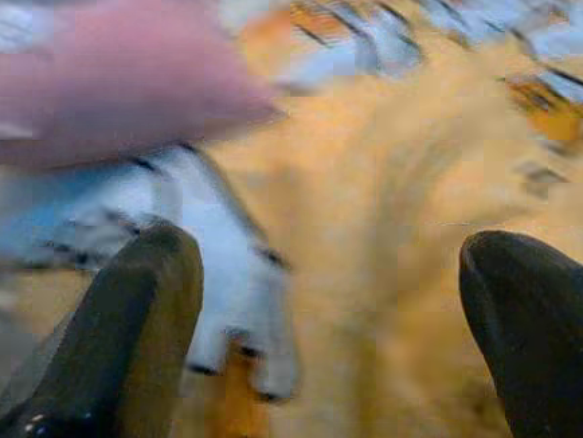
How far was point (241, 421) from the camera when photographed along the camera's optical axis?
1.162 feet

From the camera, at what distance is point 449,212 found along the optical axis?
0.323 m

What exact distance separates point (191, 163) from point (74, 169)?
0.108 metres

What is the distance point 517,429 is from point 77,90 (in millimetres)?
378

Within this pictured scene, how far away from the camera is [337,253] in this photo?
31.6cm

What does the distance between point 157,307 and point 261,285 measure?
28.3 cm

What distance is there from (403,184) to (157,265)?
0.882ft

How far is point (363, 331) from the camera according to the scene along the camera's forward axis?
31.2cm

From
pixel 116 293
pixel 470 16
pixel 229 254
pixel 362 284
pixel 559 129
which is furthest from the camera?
pixel 470 16

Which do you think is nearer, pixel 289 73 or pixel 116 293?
pixel 116 293

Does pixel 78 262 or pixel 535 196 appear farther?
pixel 78 262

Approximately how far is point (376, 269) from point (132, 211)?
0.190 metres

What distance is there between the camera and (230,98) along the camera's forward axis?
1.375ft

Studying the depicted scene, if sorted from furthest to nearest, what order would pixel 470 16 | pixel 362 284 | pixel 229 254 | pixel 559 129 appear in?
pixel 470 16 > pixel 559 129 > pixel 229 254 > pixel 362 284

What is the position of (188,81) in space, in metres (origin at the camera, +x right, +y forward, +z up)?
(-0.078, 0.410, 0.103)

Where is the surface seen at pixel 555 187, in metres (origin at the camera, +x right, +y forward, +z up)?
(0.151, 0.316, 0.018)

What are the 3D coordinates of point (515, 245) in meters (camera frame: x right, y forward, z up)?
(0.037, 0.092, -0.004)

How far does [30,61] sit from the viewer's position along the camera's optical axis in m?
0.387

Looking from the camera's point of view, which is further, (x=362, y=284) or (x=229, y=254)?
(x=229, y=254)

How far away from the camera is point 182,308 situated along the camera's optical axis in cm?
8.9

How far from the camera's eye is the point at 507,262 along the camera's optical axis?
8.9cm

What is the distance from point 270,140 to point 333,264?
0.132 metres

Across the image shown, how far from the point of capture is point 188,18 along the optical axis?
44.7cm
